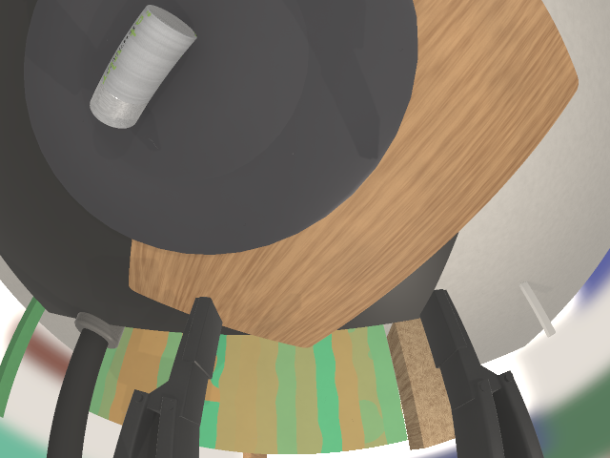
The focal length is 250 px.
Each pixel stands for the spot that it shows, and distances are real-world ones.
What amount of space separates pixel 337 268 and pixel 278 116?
0.456 ft

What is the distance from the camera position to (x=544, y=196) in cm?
114.6

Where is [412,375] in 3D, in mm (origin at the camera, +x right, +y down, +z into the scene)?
(770, 1051, 1488)

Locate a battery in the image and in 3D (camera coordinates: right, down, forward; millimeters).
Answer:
[140,66], at (-75, -74, 81)

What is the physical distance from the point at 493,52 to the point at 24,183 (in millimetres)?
421

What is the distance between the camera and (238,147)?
144 millimetres

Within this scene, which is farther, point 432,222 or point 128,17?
point 432,222

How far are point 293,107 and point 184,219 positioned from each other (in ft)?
0.351

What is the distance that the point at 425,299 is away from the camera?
26.5cm

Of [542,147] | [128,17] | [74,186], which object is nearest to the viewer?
[128,17]

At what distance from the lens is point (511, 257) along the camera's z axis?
4.939ft

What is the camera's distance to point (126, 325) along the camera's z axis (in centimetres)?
29.9

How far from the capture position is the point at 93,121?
119 mm

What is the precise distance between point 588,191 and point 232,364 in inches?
104.66

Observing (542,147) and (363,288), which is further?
(542,147)

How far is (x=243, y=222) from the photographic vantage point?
16.8 cm

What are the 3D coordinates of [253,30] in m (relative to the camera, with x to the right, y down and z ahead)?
(-0.027, -0.103, 0.100)

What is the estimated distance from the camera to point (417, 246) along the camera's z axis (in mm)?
208

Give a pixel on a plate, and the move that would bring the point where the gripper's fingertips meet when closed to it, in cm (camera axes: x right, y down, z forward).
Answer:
(224, 114), offset (-5.6, -10.6, 1.0)
